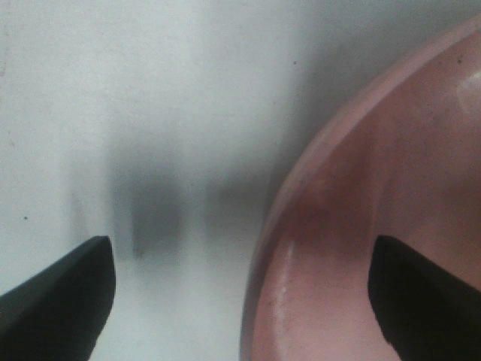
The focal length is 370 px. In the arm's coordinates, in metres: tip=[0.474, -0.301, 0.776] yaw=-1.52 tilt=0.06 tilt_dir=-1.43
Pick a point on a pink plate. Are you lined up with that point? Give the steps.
Pink plate: at (301, 196)
Spot straight below the gripper: (237, 239)
Gap right in the image ≈ 0.020 m
Gap up in the image ≈ 0.019 m
Image right, in the arm's axes = (cos(yaw), sin(yaw)) = (cos(-1.52), sin(-1.52)) = (0.051, -0.999)
Image up, in the arm's axes = (-sin(yaw), cos(yaw)) = (0.999, 0.051)
Move = gap right * image right + gap up * image up = 0.020 * (0.051, -0.999) + 0.019 * (0.999, 0.051) = (0.020, -0.019) m
Target = tip + move = (0.474, -0.301) + (0.020, -0.019) = (0.494, -0.320) m
Distance to move = sqrt(0.020^2 + (-0.019)^2) = 0.028 m
Lined up (within 0.02 m)? 0.028 >= 0.02, so no
